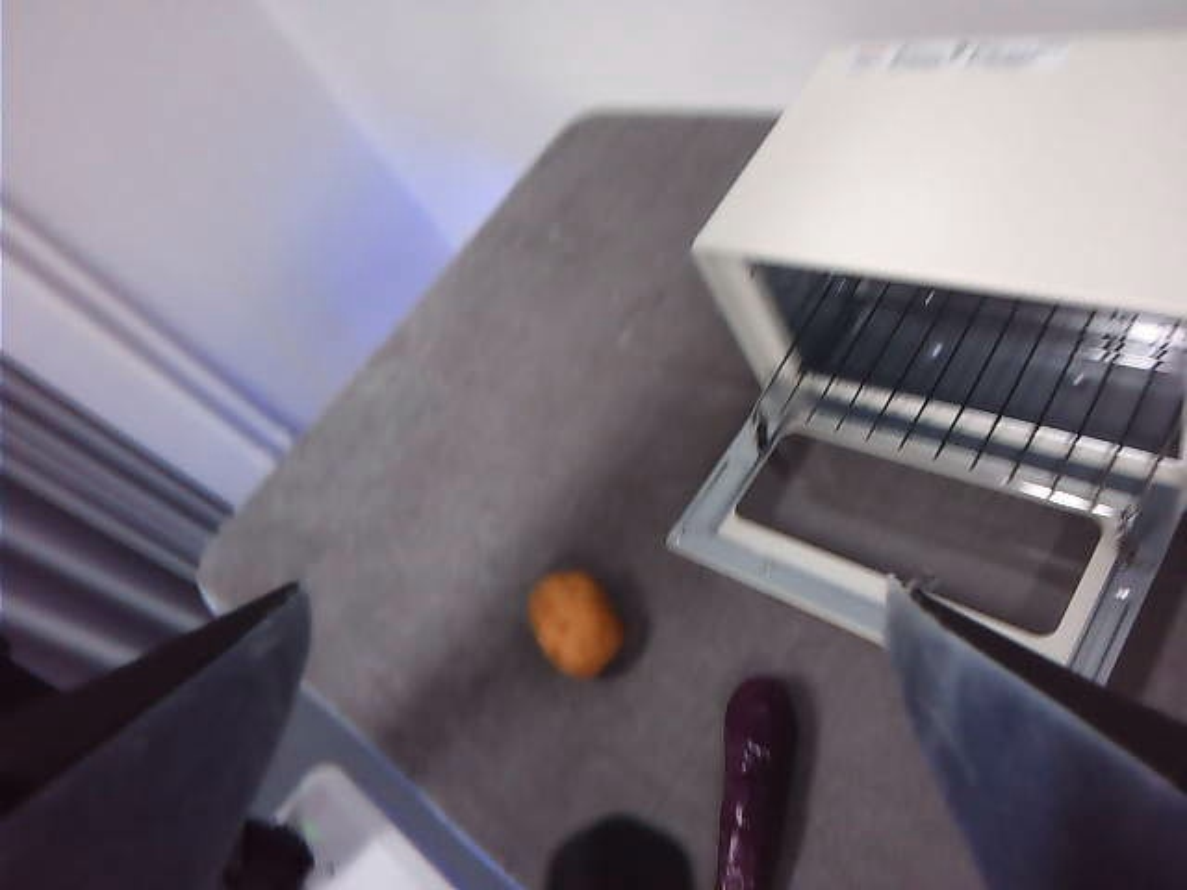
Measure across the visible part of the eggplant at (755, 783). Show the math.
Real span ≈ 4.2 cm
Endpoints: (725, 782), (789, 785)
Apparent span = √((789 - 725)² + (785 - 782)²) = 64 px
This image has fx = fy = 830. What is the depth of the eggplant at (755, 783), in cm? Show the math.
Distance = focal length · real span / apparent span = 830 · 4.2 / 64 = 54.5 cm
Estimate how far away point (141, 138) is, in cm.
134.0
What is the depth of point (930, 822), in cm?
48.9
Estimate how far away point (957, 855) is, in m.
0.473
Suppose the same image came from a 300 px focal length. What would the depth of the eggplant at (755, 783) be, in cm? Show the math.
Distance = focal length · real span / apparent span = 300 · 4.2 / 64 = 19.7 cm
